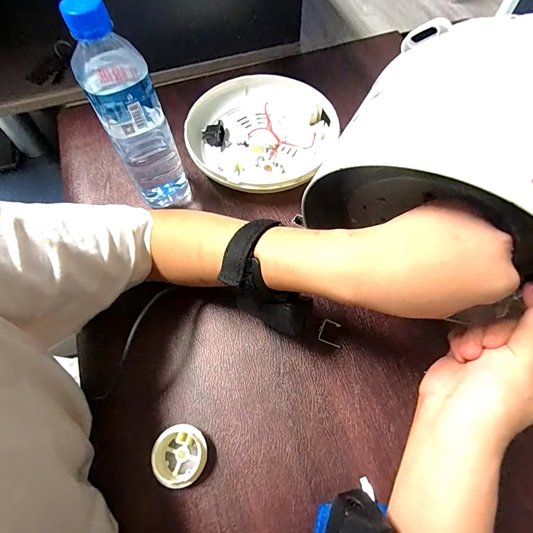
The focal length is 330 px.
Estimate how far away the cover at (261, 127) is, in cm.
46.0
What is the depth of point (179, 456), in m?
0.282
